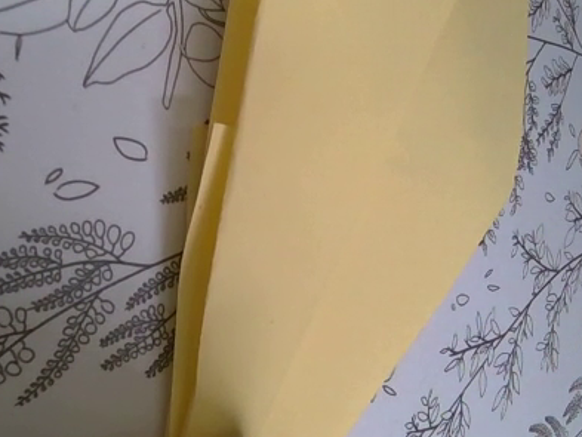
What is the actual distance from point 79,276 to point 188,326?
1.9 centimetres

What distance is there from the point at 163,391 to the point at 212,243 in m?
0.024

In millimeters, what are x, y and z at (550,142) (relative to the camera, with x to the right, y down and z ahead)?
(72, -21, 170)

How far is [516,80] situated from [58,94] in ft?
0.398

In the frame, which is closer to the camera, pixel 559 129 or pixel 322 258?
pixel 322 258

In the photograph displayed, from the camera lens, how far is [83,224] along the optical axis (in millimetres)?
77

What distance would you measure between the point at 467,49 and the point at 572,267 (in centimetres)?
8.0

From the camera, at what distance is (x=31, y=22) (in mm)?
72

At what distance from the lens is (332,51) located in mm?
107

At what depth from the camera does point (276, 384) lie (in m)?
0.099

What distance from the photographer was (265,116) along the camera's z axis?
96 millimetres

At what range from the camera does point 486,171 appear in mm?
148

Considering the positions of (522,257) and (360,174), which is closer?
(360,174)

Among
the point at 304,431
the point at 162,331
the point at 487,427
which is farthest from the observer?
the point at 487,427

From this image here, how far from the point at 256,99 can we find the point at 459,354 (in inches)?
3.24

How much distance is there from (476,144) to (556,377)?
7.9cm

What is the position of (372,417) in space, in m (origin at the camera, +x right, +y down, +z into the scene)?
(0.017, 0.041, 0.118)

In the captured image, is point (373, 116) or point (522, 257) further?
point (522, 257)

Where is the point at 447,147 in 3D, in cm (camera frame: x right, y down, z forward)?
(3.5, -1.6, 13.6)

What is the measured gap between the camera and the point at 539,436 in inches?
6.64

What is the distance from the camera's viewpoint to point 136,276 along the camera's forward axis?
82 millimetres

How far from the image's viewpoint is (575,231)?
0.182 metres

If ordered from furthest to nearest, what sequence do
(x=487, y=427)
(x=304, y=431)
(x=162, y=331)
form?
(x=487, y=427), (x=304, y=431), (x=162, y=331)
